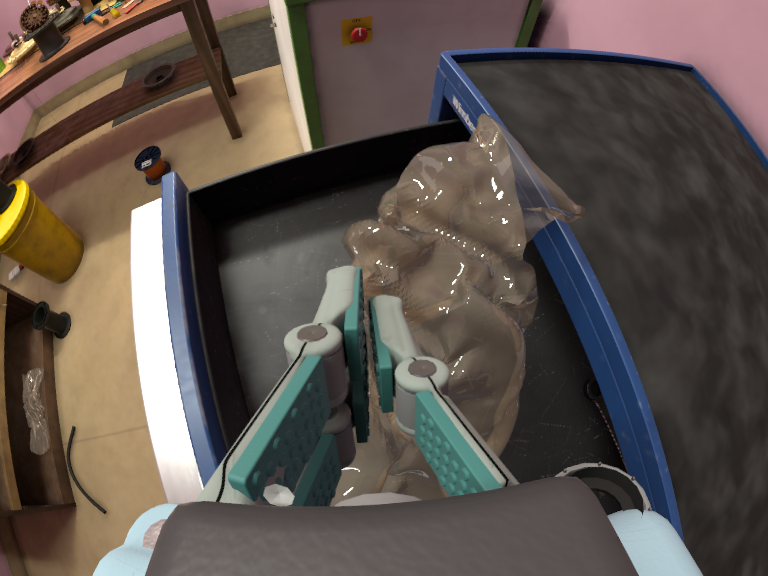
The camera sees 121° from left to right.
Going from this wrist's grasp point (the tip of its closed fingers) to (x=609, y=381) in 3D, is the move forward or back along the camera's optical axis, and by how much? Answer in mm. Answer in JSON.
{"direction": "forward", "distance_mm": 70}

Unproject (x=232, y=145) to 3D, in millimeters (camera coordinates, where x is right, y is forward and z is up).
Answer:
(-686, 1461, 645)

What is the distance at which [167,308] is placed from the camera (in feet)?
0.75

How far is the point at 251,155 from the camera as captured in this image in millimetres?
1438

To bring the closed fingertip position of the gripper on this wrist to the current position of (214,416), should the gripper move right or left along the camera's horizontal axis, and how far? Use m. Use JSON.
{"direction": "left", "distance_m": 0.110}

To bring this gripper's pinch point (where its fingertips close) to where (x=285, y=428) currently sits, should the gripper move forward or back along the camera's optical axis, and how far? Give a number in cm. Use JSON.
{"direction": "back", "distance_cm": 6.8}

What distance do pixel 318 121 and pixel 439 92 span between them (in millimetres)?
503

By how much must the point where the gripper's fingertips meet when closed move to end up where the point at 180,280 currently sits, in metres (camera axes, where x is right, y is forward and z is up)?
(-0.143, 0.106, 0.023)

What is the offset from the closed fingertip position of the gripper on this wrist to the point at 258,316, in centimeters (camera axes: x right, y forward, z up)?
(-10.6, 17.8, -0.7)

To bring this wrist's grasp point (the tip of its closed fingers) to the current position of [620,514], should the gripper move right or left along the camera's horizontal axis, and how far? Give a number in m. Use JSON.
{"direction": "right", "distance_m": 0.038}

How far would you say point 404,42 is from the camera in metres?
0.61

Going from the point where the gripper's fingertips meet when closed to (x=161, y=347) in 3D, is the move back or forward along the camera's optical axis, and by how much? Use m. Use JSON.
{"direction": "forward", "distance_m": 0.089}

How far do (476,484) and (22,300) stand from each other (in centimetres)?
174.2

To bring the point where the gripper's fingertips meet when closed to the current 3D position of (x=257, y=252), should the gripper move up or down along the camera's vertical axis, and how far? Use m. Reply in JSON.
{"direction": "up", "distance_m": 0.052}

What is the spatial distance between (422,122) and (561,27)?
0.43m

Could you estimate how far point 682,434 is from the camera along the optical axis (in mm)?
175

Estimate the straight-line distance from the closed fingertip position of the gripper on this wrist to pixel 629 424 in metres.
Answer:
0.19

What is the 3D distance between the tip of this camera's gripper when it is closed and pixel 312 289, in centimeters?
19.8

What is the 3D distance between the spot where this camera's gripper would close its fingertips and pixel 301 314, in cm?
19.2

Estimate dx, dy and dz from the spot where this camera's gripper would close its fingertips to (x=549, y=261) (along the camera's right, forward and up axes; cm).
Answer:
(12.3, 10.8, 3.7)
